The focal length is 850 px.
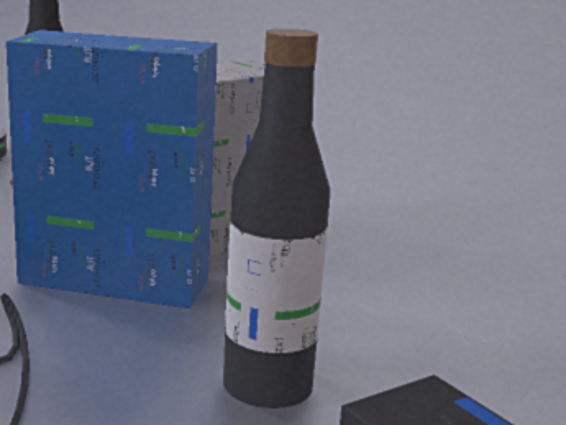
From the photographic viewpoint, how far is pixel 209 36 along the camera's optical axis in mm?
1983

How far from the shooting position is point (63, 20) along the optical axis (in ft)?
6.994

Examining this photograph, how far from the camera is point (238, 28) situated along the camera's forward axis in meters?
2.132

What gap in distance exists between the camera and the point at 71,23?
6.836 feet

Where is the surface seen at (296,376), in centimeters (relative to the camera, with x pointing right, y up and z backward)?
(0.8, -10.3, -54.0)

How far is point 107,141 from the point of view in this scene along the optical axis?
24.71 inches

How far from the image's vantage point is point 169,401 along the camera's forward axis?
1.770 ft

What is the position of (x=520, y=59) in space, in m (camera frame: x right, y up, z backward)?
(0.499, 0.323, -1.878)

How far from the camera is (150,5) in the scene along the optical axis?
2.502 metres

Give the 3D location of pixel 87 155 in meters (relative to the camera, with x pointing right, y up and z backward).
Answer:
(-0.148, 0.044, -0.634)

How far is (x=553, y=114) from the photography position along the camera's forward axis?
4.580 feet

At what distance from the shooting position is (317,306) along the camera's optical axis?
1.761 feet
